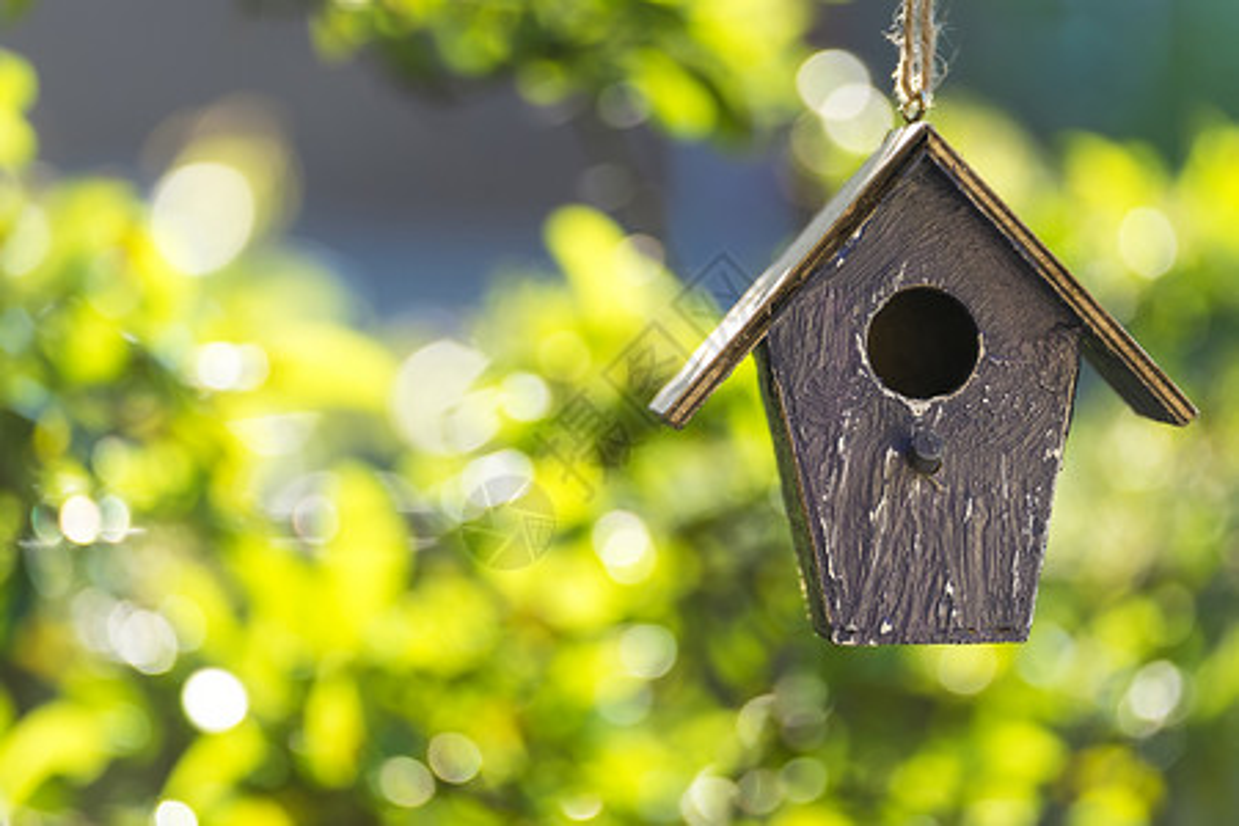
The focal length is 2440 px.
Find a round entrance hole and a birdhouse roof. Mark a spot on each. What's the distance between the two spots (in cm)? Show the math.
Round entrance hole: at (923, 342), depth ≈ 80.3 cm
Birdhouse roof: at (843, 229), depth ≈ 72.0 cm
Offset across the image ≈ 4.6 cm
Depth offset = 80.3 − 72.0 = 8.3 cm
Straight-line distance = √(offset across the image² + depth offset²) = √(4.6² + 8.3²) = 9.5 cm
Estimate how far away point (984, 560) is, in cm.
75.0
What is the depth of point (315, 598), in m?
0.978
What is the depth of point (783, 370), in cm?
73.0
